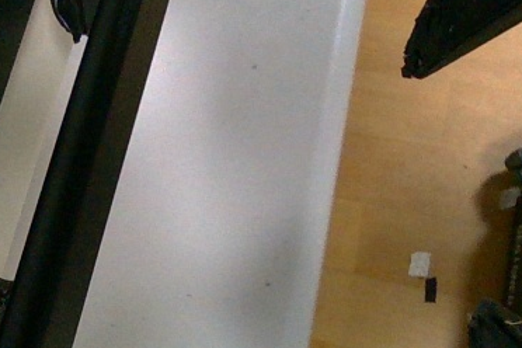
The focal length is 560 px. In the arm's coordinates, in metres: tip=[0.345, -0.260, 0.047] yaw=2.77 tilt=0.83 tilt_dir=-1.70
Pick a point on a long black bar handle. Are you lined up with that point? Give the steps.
Long black bar handle: pixel (87, 111)
Where the gripper would land if it went straight down: (283, 315)
Gap right in the picture ≈ -0.018 m
Gap up in the picture ≈ 0.026 m
Picture right, in the arm's axes = (cos(yaw), sin(yaw)) = (cos(2.77), sin(2.77)) = (-0.932, 0.363)
Picture up, in the arm's axes = (-sin(yaw), cos(yaw)) = (-0.363, -0.932)
Move = gap right * picture right + gap up * picture up = -0.018 * (-0.932, 0.363) + 0.026 * (-0.363, -0.932) = (0.007, -0.031) m
Goal = tip + move = (0.345, -0.260) + (0.007, -0.031) = (0.352, -0.291) m
Length of the move = sqrt(0.007^2 + (-0.031)^2) = 0.032 m
Lined up (within 0.02 m)? 0.032 >= 0.02, so no
